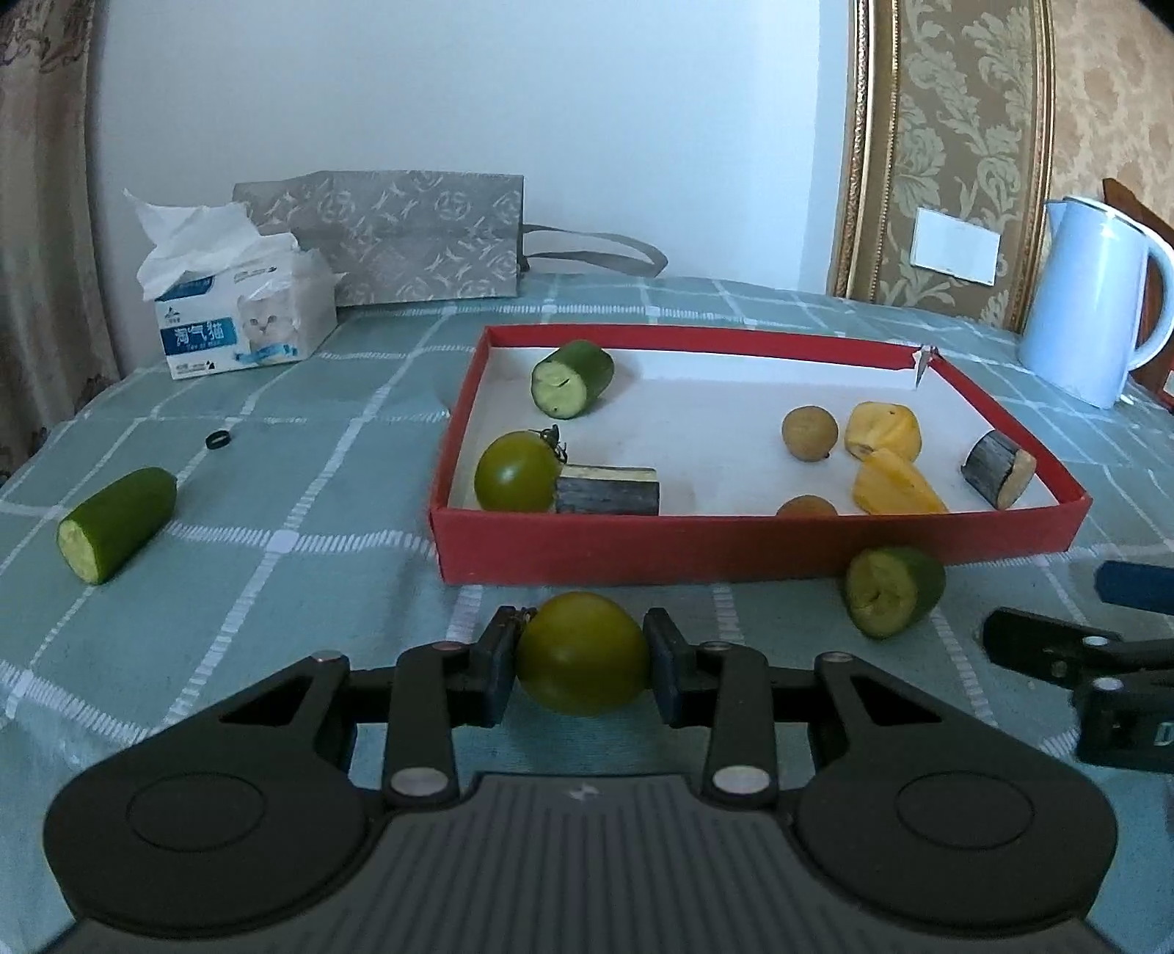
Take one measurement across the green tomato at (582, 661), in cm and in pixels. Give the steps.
Physical size ≈ 3.1 cm
Edges: (582, 591), (582, 715)
Apparent size = 715 − 591 = 124 px
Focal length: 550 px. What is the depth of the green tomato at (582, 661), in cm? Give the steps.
Depth = focal length × physical size ÷ apparent size = 550 × 3.1 ÷ 124 = 13.8 cm
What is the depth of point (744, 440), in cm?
27.9
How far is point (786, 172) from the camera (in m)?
0.668
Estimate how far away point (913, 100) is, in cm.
51.2
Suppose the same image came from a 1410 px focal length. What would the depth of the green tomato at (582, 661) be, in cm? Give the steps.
Depth = focal length × physical size ÷ apparent size = 1410 × 3.1 ÷ 124 = 35.2 cm
